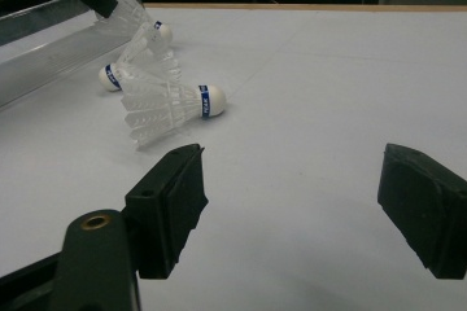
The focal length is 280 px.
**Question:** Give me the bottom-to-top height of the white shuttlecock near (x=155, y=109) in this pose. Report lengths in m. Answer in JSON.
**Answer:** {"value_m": 0.05}

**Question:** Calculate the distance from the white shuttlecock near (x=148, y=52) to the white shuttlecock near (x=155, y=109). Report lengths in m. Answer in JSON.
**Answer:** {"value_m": 0.09}

